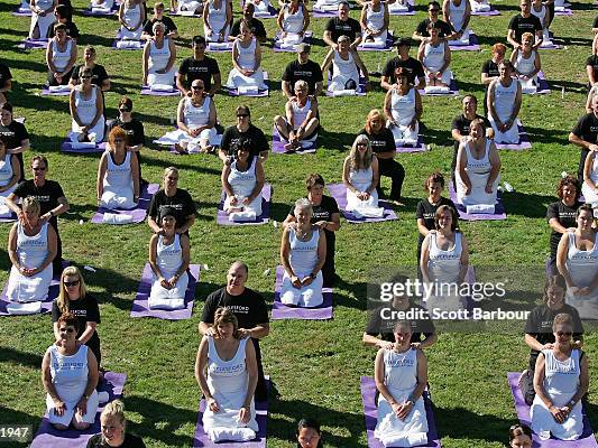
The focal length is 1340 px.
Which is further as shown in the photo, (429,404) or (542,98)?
(542,98)

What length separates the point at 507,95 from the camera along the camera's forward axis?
22.0 meters

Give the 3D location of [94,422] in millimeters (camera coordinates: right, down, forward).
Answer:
(-2196, 2141, 14448)

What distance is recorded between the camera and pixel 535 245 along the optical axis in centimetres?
1861

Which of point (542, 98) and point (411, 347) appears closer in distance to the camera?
point (411, 347)

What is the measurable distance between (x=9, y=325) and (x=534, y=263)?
6965 millimetres

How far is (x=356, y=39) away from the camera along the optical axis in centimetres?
2525

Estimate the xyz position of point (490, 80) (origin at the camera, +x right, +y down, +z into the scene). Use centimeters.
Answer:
(323, -243, 2263)

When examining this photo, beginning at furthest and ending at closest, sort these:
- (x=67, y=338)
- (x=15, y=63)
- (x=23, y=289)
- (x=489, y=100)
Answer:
(x=15, y=63)
(x=489, y=100)
(x=23, y=289)
(x=67, y=338)

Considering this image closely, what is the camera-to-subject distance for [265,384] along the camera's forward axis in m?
15.0

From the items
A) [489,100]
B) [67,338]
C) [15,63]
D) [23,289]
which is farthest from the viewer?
[15,63]

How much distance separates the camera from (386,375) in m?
14.3

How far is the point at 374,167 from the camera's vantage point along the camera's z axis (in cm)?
1945

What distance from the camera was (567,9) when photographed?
2908 cm

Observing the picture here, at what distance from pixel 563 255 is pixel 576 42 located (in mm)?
11499

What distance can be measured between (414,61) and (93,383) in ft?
35.1

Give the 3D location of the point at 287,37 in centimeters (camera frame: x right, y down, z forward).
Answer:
(-22, -375, 2692)

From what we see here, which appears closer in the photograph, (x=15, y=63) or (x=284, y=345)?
(x=284, y=345)

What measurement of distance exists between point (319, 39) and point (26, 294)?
1176 centimetres

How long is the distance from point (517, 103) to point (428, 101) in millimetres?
2437

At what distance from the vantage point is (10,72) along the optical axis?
2535 centimetres

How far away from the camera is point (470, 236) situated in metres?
18.9

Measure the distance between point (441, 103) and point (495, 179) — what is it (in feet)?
14.8
